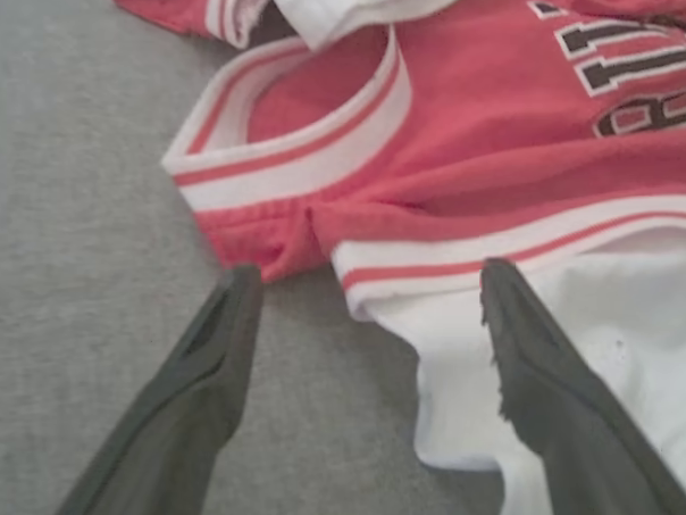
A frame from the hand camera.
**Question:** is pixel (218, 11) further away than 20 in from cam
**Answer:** no

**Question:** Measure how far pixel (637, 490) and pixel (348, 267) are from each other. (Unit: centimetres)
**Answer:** 8.2 cm

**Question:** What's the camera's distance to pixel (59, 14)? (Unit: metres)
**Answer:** 0.204 m

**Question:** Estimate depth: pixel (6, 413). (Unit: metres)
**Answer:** 0.124 m

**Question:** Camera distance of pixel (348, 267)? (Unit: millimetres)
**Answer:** 133 mm

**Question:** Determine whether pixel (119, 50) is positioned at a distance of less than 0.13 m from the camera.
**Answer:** no

